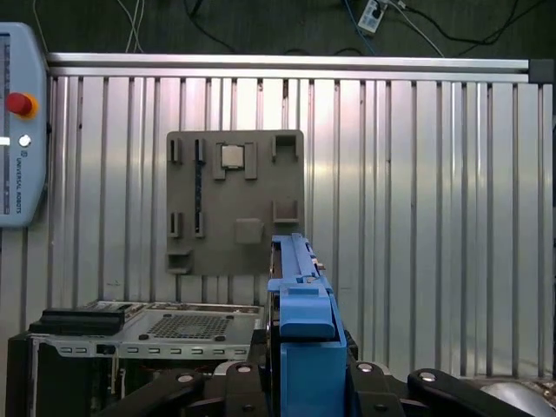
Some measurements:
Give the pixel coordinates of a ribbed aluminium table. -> <418, 217>
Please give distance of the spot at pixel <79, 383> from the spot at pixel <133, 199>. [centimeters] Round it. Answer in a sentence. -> The Euclidean distance from the spot at pixel <79, 383> to the spot at pixel <133, 199> measures 27 centimeters.
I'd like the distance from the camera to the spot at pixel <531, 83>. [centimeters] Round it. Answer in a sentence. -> From the viewpoint of this photo, the spot at pixel <531, 83> is 54 centimeters away.
